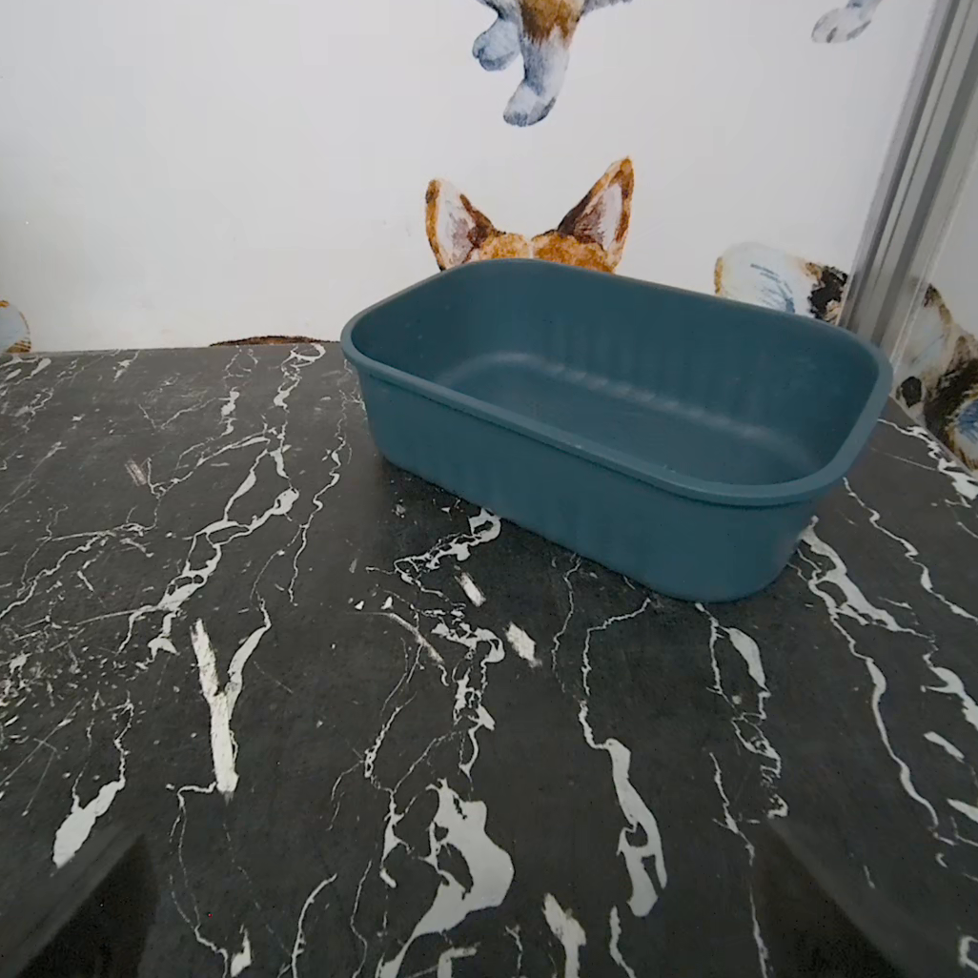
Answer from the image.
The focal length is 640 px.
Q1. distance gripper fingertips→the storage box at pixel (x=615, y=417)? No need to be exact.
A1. about 316 millimetres

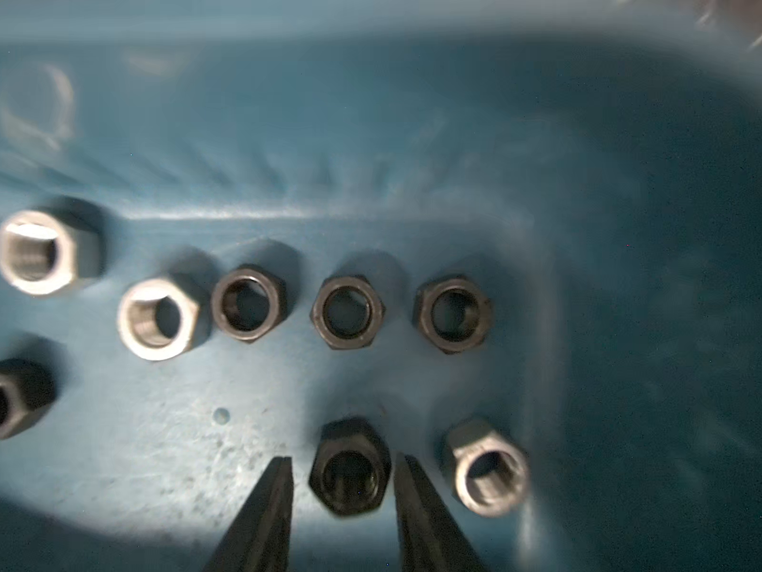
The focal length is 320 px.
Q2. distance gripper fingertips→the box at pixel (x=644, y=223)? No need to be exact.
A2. about 93 millimetres

